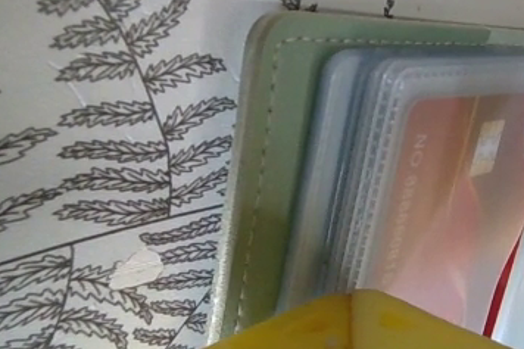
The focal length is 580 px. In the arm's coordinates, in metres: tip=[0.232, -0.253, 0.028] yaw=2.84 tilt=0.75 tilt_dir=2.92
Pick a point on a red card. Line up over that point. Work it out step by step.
Red card: pixel (470, 184)
Where the gripper would land: (297, 279)
Offset right in the image ≈ 0.031 m
Offset up in the image ≈ 0.013 m
Image right, in the arm's axes = (cos(yaw), sin(yaw)) = (cos(2.84), sin(2.84)) = (-0.955, 0.297)
Image up, in the arm's axes = (-sin(yaw), cos(yaw)) = (-0.297, -0.955)
Move = offset right × image right + offset up × image up = 0.031 × (-0.955, 0.297) + 0.013 × (-0.297, -0.955) = (-0.033, -0.003) m
New position = tip + move = (0.232, -0.253) + (-0.033, -0.003) = (0.199, -0.256) m
Length of the move = √((-0.033)² + (-0.003)²) = 0.033 m
Lined up already (within 0.02 m)? 0.033 ≥ 0.02, so no
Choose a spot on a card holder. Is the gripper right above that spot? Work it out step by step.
Card holder: pixel (264, 139)
Where the gripper would land: (297, 279)
Offset right in the image ≈ -0.009 m
Offset up in the image ≈ 0.034 m
Image right, in the arm's axes = (cos(yaw), sin(yaw)) = (cos(2.84), sin(2.84)) = (-0.955, 0.297)
Image up, in the arm's axes = (-sin(yaw), cos(yaw)) = (-0.297, -0.955)
Move = offset right × image right + offset up × image up = -0.009 × (-0.955, 0.297) + 0.034 × (-0.297, -0.955) = (-0.002, -0.035) m
New position = tip + move = (0.232, -0.253) + (-0.002, -0.035) = (0.230, -0.288) m
Length of the move = √((-0.002)² + (-0.035)²) = 0.035 m
Lined up (within 0.02 m)? 0.035 ≥ 0.02, so no
